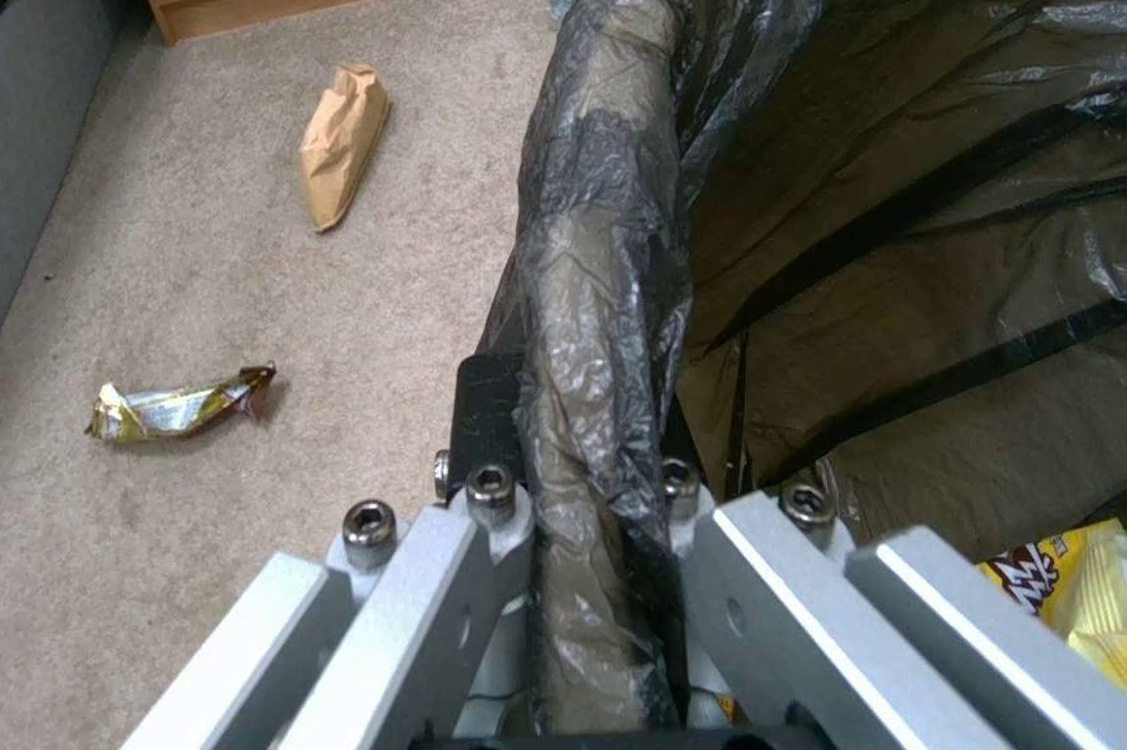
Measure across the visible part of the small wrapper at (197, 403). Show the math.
Actual size ≈ 16.4 cm
Opposite edges: (91, 416), (264, 395)
Size in pixels = √((264 - 91)² + (416 - 395)²) = 174 px
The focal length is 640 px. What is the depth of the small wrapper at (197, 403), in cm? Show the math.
Depth = focal length · actual size / size in pixels = 640 · 16.4 / 174 = 60.3 cm
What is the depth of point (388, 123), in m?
0.864
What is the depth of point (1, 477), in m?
0.628
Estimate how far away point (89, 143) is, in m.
0.927
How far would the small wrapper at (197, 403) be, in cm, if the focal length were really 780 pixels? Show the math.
Depth = focal length · actual size / size in pixels = 780 · 16.4 / 174 = 73.5 cm
